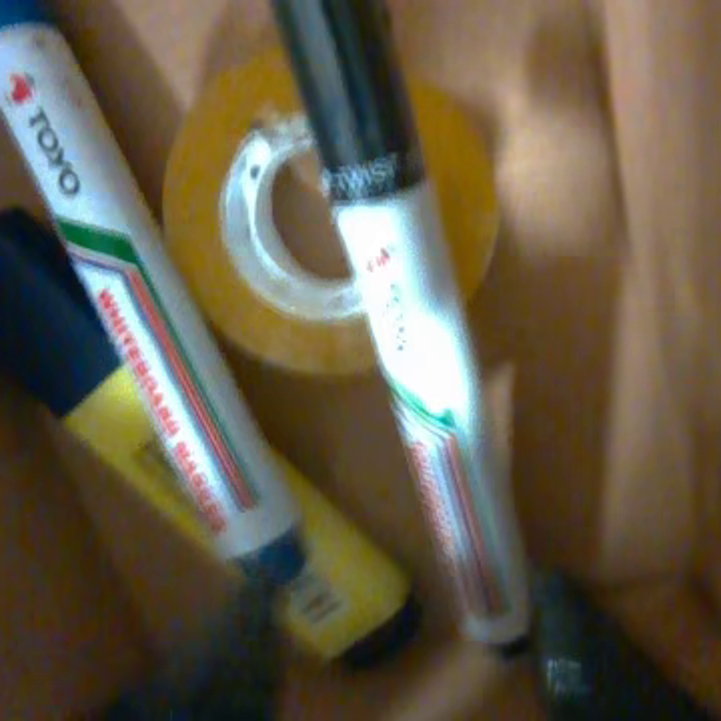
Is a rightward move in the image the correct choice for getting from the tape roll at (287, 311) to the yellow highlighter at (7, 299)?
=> no
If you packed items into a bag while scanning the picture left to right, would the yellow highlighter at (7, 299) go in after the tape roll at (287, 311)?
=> no
